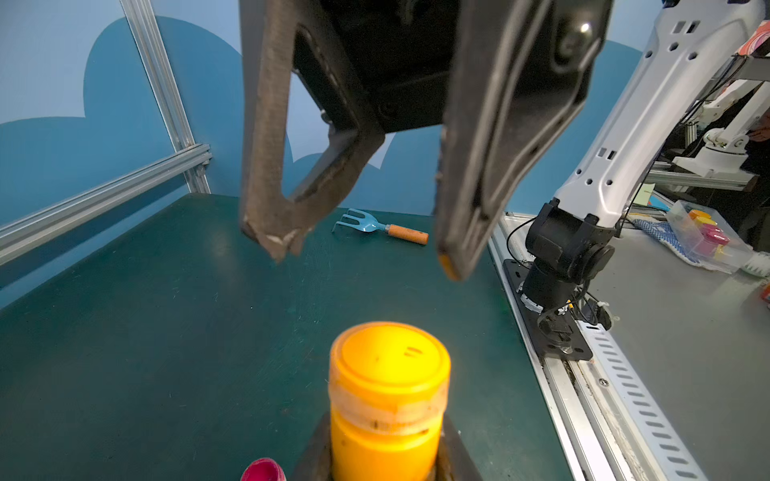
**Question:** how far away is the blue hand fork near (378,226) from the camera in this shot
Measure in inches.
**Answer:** 21 inches

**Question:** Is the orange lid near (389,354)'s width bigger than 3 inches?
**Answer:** No

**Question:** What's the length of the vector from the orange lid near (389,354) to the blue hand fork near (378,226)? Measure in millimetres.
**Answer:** 482 millimetres

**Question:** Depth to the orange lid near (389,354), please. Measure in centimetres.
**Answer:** 7 centimetres

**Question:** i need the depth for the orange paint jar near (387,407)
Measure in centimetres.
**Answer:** 6 centimetres

